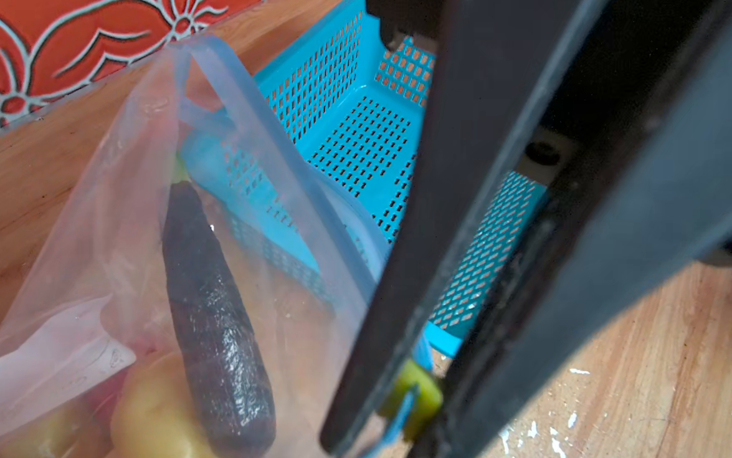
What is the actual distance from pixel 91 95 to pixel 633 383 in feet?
2.022

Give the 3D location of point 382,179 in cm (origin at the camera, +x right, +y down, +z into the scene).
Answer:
(1.4, -5.1, 48.8)

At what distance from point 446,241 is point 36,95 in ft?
1.737

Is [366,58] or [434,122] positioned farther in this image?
[366,58]

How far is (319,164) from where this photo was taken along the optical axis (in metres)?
0.470

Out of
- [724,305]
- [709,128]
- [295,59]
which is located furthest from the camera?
[724,305]

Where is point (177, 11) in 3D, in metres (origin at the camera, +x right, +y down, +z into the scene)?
(-0.244, -0.262, 0.520)

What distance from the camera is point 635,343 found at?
46.7cm

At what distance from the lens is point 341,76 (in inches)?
19.87

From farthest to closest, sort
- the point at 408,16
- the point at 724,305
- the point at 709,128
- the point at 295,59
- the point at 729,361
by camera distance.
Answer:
the point at 724,305 → the point at 729,361 → the point at 295,59 → the point at 408,16 → the point at 709,128

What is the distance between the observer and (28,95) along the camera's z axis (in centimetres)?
40.1

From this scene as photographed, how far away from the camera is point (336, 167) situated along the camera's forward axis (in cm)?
47.8

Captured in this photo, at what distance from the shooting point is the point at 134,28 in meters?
0.475

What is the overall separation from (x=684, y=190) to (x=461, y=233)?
0.075 feet

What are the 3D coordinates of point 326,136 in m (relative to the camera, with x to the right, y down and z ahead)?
(-0.051, -0.100, 0.498)

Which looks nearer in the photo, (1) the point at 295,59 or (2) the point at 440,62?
(2) the point at 440,62

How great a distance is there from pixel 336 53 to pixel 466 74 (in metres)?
0.443

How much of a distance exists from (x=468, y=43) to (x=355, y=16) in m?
0.468

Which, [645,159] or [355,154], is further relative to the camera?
[355,154]

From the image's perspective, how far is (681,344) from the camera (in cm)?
48.5

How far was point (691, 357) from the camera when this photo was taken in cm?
47.9

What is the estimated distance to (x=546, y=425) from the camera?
38.8 centimetres

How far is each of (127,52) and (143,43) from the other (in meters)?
0.024
